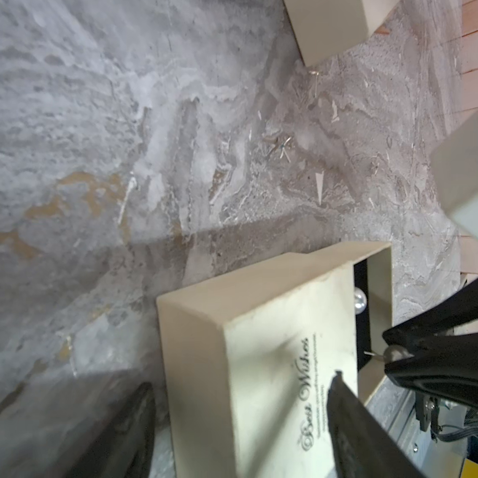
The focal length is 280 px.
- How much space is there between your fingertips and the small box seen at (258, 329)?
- It's 0.028 metres.
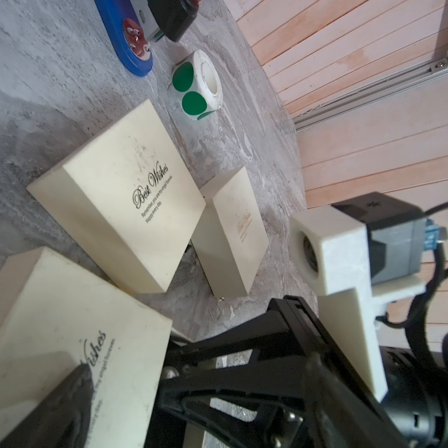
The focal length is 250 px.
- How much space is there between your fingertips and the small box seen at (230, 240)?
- It's 0.127 metres.
